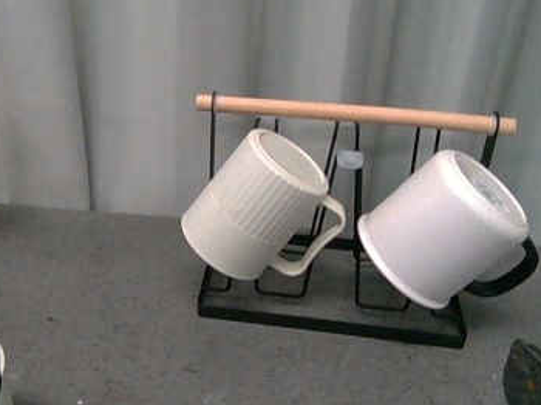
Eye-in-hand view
Tell me whether the jaws would still fall short of the cup @ (x=269, y=186) once pushed 30 inches along their axis. Write 1 for yes and 0 for no. 0
lateral offset of the cup @ (x=269, y=186) from the gripper fingers in inches? About 1.9 inches to the right, I think.
